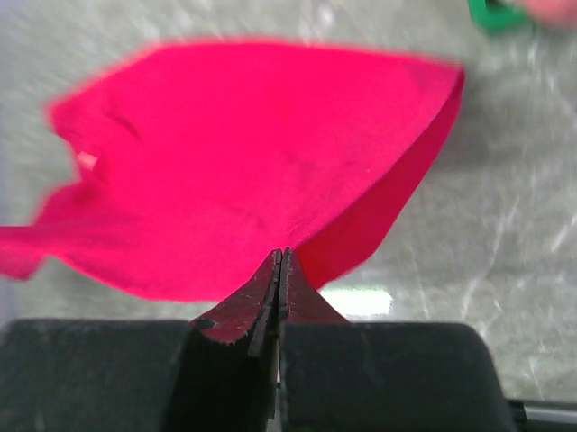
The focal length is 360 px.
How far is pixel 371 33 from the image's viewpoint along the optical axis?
38.9cm

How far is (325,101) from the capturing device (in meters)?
0.39

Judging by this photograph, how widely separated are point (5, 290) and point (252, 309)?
2.924 feet

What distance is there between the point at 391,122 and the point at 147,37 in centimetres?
41.3

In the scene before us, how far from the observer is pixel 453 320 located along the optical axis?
360mm

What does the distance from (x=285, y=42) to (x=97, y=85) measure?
325mm

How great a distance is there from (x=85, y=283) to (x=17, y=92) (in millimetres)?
414

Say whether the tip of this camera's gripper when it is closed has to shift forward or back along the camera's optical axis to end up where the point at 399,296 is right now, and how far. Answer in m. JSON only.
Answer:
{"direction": "forward", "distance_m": 0.234}

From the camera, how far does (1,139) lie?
725 mm

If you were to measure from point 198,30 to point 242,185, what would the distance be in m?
0.24

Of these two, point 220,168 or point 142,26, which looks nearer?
point 220,168

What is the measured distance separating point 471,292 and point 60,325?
381mm

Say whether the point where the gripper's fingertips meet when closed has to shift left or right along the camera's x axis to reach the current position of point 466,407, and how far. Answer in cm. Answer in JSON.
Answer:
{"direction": "right", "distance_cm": 1.9}

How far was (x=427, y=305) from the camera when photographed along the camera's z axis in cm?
37.1

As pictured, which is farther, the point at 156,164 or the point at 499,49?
the point at 156,164

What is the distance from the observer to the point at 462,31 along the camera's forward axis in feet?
1.15

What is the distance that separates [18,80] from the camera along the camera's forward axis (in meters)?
0.69

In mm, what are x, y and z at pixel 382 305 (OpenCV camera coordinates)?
(96, 101, 391)

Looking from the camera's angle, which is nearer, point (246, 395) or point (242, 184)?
point (246, 395)

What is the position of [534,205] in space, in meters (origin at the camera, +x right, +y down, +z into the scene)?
(0.222, -0.008, 0.328)

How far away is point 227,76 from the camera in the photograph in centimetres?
44.9

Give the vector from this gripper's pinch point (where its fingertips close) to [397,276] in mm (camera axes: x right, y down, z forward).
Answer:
(115, 50, 235)

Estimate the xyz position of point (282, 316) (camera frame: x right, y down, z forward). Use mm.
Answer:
(-3, 24, 82)

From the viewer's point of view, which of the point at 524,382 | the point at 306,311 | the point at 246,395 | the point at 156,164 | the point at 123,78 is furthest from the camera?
the point at 123,78

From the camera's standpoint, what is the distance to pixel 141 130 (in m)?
0.51

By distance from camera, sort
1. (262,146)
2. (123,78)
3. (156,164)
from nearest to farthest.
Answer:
1. (262,146)
2. (156,164)
3. (123,78)

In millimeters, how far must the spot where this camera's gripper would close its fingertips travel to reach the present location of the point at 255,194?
278
